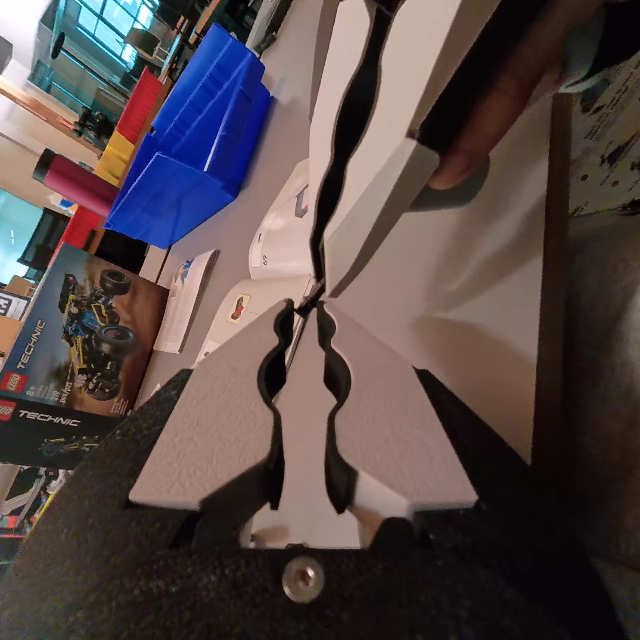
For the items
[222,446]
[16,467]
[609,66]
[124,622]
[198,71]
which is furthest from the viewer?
[198,71]

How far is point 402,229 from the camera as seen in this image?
21.4 centimetres

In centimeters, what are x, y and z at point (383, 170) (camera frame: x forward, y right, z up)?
(11.0, 1.9, 4.5)

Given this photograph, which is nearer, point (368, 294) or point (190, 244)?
point (368, 294)

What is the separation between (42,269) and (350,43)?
300.5 centimetres

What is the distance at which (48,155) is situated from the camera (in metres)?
0.554

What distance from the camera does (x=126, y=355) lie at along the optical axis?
44.3 cm

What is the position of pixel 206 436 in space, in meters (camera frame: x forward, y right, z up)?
(0.074, -0.025, -0.026)

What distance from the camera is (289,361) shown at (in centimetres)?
23.8

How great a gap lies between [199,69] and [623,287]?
1.930 ft

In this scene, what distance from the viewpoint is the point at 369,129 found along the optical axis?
11.5 centimetres

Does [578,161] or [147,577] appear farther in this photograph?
[578,161]

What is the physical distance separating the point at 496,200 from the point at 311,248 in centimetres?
9.9

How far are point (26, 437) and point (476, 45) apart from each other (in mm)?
492

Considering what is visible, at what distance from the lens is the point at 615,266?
7.47 inches

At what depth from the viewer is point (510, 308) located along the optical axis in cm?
14.9

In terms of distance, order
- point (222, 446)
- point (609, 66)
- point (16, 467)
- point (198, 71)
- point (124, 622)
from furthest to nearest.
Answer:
point (198, 71)
point (16, 467)
point (609, 66)
point (222, 446)
point (124, 622)

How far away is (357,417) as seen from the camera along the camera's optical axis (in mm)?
81

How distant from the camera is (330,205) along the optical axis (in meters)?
0.140

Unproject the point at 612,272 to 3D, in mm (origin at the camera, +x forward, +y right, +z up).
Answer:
(188, 151, 24)

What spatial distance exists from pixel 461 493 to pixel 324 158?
11.9cm

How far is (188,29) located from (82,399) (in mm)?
4323

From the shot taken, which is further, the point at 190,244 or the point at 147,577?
the point at 190,244
